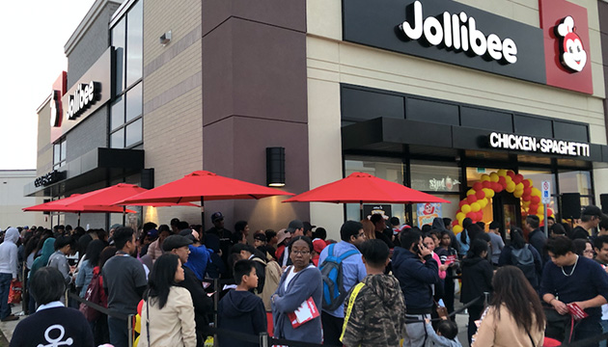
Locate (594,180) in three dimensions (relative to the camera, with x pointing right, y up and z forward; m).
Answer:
(11.47, -0.29, 18.64)

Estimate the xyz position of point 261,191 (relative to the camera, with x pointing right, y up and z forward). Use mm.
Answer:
(-758, -315, 8320)

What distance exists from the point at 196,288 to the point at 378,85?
9819 millimetres

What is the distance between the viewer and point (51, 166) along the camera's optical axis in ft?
96.6

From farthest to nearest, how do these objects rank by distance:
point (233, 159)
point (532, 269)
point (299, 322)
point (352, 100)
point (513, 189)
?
point (513, 189), point (352, 100), point (233, 159), point (532, 269), point (299, 322)

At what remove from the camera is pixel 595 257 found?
20.9 ft

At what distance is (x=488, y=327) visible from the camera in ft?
11.5

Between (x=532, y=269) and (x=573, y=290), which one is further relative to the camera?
(x=532, y=269)

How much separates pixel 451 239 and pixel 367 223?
9.85 ft

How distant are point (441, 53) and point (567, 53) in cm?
673

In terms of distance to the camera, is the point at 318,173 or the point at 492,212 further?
the point at 492,212

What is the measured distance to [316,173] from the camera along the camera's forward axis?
11.8 metres

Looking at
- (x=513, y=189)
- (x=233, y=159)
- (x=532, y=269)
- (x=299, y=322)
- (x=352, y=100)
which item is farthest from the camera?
(x=513, y=189)

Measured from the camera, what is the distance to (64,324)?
3422 millimetres

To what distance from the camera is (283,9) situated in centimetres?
1178

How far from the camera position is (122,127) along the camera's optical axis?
17.7m

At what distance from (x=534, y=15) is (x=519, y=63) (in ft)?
7.88

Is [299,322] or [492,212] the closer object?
[299,322]

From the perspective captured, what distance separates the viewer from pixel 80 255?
9281 mm

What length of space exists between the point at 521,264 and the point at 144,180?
1100 centimetres

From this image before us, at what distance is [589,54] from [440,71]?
8421 mm

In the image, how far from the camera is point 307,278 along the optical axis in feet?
15.1

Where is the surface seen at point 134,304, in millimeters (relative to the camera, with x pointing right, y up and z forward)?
(-2007, -1550, 5586)
